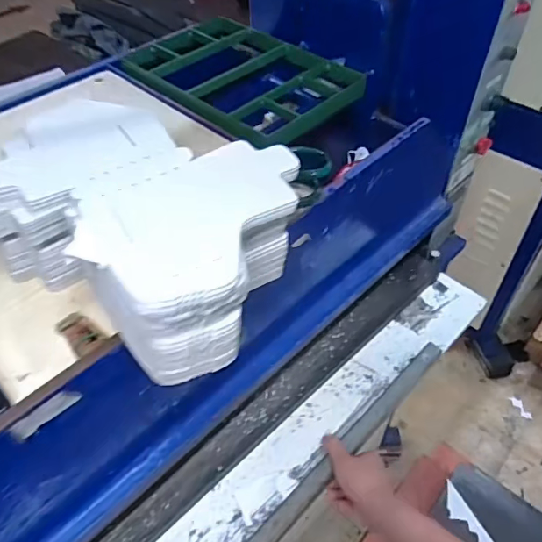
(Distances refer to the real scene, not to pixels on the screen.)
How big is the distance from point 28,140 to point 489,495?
1489 mm

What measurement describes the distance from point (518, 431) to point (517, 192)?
2.889 ft

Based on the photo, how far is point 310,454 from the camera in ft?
2.219

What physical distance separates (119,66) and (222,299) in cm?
54.3

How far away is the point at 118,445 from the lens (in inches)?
19.54

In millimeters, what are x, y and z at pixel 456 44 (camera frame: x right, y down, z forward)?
(249, -304, 660)

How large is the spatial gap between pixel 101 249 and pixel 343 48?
0.591 metres

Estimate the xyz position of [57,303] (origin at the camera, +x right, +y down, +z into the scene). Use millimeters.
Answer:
(-197, 29, 453)

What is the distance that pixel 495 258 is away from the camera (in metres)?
1.556

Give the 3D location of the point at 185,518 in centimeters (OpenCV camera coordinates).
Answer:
(-10.9, 31.6, 62.6)

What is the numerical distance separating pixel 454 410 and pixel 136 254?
1.690 meters

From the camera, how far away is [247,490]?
64.5cm

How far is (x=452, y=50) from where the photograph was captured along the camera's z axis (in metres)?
0.670

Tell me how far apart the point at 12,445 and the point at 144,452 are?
0.568ft

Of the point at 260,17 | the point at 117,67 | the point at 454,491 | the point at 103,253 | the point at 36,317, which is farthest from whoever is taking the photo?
the point at 454,491

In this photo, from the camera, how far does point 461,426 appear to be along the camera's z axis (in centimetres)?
174.2

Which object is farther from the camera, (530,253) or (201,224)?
(530,253)

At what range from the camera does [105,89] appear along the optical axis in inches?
27.65

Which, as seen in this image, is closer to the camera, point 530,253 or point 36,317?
point 36,317

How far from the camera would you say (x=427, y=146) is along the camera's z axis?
2.487 ft

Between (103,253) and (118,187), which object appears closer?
(103,253)

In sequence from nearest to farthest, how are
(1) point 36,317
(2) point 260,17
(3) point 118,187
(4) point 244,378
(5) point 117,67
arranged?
(3) point 118,187
(1) point 36,317
(4) point 244,378
(5) point 117,67
(2) point 260,17

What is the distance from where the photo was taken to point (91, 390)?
0.416m
